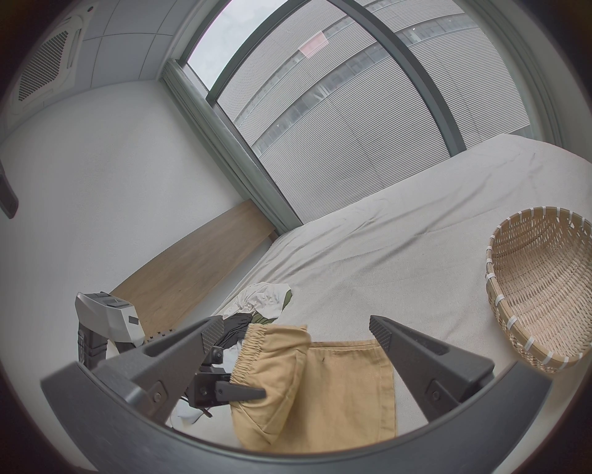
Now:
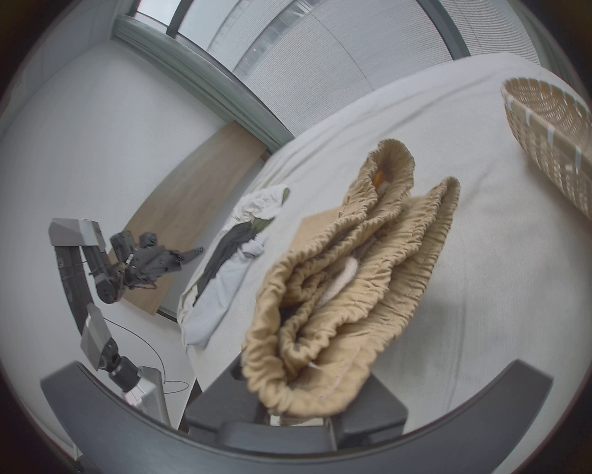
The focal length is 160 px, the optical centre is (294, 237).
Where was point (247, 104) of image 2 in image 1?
[264, 188]
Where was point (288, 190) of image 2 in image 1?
[290, 293]
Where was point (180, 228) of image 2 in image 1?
[181, 293]
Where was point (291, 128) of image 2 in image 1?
[299, 214]
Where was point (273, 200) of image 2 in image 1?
[275, 300]
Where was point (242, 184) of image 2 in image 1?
[247, 260]
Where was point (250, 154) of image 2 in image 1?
[259, 233]
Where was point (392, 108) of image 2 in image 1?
[390, 224]
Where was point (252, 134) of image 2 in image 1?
[264, 214]
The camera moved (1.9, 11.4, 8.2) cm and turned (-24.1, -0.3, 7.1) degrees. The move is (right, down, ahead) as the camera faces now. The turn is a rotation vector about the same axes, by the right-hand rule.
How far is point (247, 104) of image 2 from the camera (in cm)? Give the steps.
Same point in image 1: (264, 188)
Lens distortion: too large to triangulate
Depth by eye ≈ 97.2 cm
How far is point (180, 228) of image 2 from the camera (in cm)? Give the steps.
Same point in image 1: (181, 293)
Lens distortion: too large to triangulate
Depth by eye ≈ 81.9 cm
